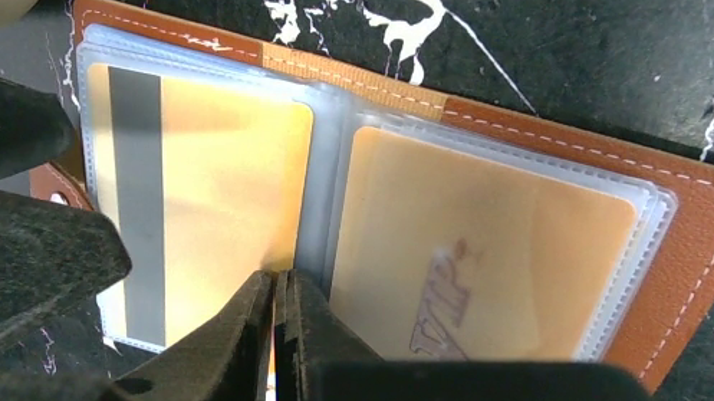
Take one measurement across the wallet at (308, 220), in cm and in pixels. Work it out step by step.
Actual span ≈ 15.4 cm
Edges: (66, 158), (701, 321)
Span in pixels = √((701 - 66)² + (321 - 158)²) = 656 px
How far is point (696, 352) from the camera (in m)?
0.113
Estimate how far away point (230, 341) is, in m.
0.093
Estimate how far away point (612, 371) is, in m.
0.034
